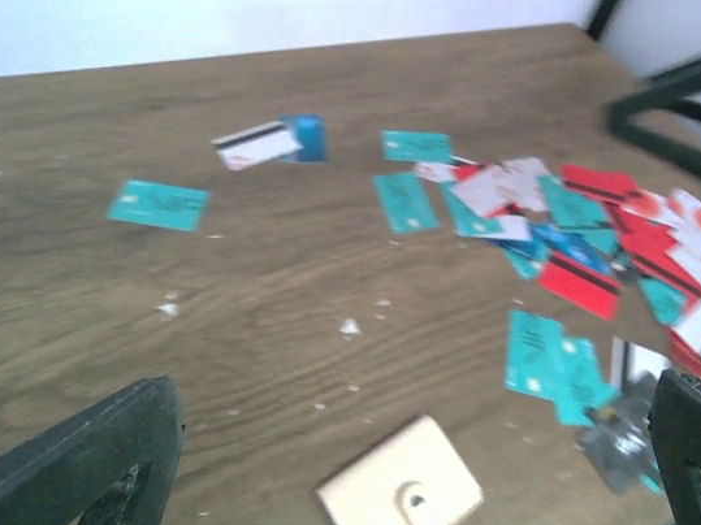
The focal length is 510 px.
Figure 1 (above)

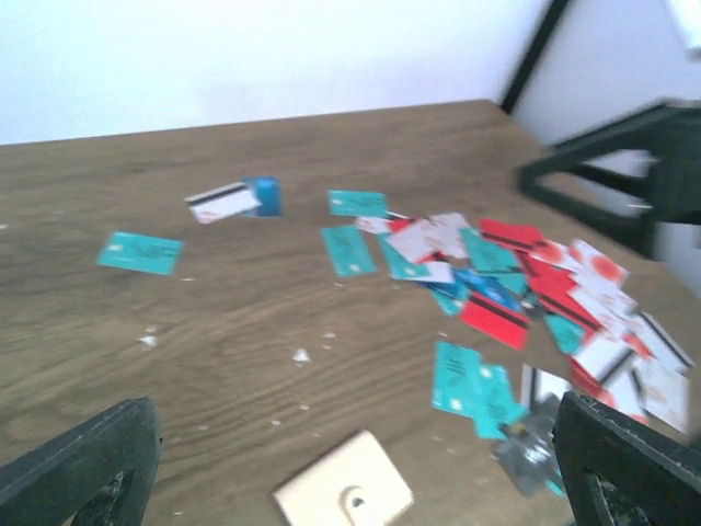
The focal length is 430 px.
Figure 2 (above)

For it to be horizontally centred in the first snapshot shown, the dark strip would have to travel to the left.
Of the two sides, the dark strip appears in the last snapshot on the right.
